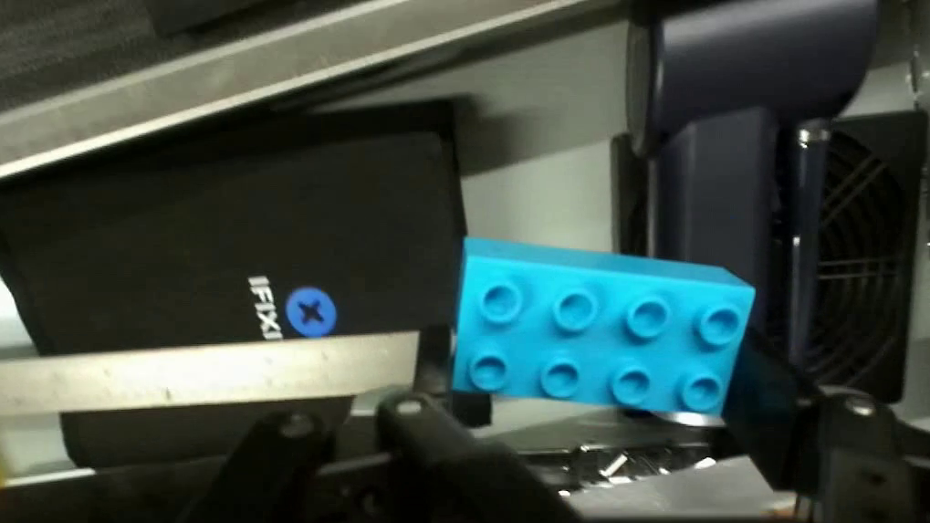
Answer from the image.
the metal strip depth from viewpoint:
31.6 centimeters
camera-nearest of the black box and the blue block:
The blue block
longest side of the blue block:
6.5 centimeters
